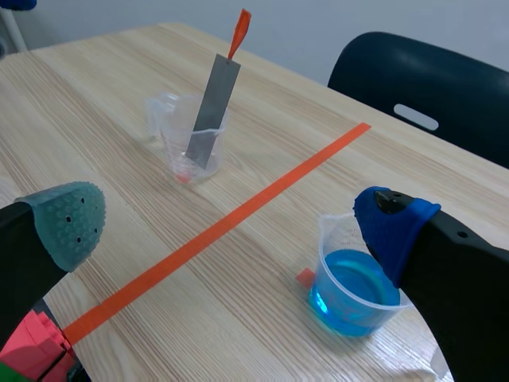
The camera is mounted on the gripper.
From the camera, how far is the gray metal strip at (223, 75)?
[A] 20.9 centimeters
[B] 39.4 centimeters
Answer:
[B]
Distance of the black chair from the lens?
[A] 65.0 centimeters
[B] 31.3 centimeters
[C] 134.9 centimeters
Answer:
[A]
